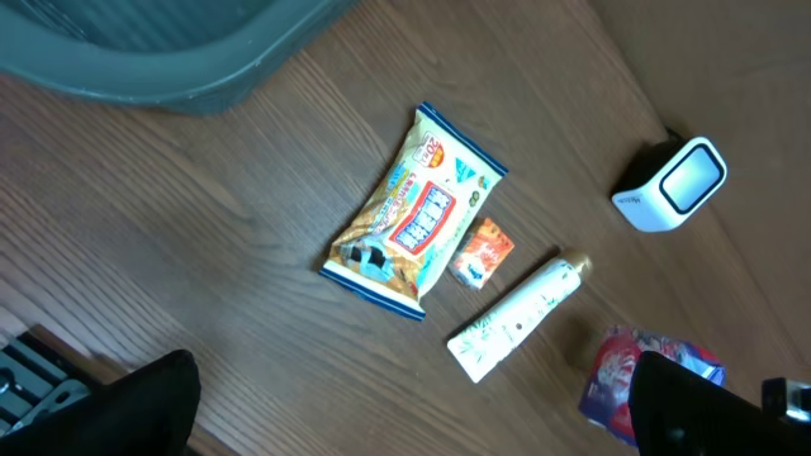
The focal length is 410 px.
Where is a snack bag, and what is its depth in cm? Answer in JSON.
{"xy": [393, 248], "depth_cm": 46.2}
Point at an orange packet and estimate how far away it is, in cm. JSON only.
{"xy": [485, 248], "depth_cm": 49.7}
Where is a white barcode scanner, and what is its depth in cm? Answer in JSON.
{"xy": [674, 176], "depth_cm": 55.0}
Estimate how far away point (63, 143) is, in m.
0.362
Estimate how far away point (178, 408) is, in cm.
8.5
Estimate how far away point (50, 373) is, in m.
0.343
